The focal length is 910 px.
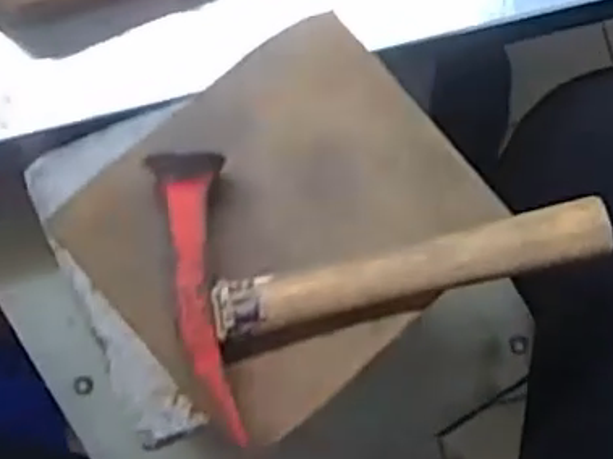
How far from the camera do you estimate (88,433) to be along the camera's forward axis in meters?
0.570

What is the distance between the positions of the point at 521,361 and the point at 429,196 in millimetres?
182

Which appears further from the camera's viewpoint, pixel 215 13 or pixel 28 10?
pixel 215 13

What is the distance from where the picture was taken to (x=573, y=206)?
1.418 feet

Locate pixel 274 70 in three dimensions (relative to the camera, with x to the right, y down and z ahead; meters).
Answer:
(-0.015, -0.076, 0.441)

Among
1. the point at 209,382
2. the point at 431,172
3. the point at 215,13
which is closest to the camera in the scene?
the point at 209,382

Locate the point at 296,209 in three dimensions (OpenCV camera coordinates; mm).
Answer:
(-4, -9, 432)

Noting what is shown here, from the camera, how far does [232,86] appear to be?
44.3 cm

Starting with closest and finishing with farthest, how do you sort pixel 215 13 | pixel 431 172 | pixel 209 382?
pixel 209 382
pixel 431 172
pixel 215 13

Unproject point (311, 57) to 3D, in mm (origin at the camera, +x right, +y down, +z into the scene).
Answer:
(3, -83, 442)

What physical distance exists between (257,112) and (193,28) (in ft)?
0.461

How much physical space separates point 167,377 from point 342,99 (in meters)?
0.156

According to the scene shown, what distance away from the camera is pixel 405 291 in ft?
1.374

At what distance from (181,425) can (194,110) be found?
0.486 feet

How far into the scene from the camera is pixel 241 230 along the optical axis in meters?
0.428

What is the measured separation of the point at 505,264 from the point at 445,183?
5.4cm

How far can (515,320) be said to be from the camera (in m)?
0.575

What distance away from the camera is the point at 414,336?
1.952ft

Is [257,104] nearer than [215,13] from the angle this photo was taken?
Yes

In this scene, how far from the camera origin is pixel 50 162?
0.446m

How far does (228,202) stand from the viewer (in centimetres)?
43.1

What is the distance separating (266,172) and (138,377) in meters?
0.113
